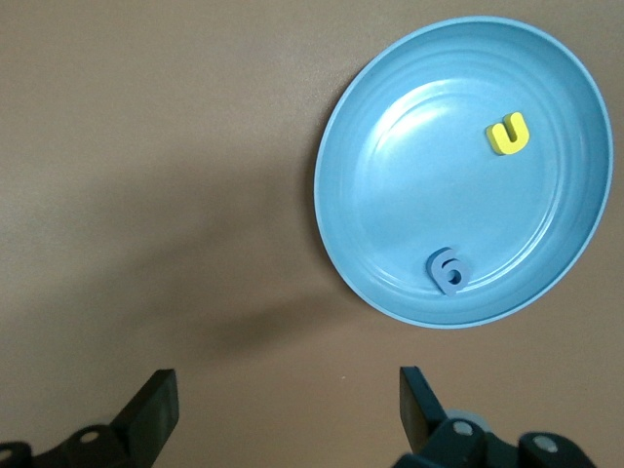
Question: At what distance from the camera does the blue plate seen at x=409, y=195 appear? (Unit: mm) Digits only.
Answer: 259

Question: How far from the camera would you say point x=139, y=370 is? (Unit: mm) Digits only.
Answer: 274

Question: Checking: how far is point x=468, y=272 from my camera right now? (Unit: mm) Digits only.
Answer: 269

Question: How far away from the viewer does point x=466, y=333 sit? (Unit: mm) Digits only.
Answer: 295

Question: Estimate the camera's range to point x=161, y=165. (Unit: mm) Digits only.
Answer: 242

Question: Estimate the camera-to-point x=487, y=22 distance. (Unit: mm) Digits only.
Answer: 218

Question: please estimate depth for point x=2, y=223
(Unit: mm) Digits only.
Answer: 240

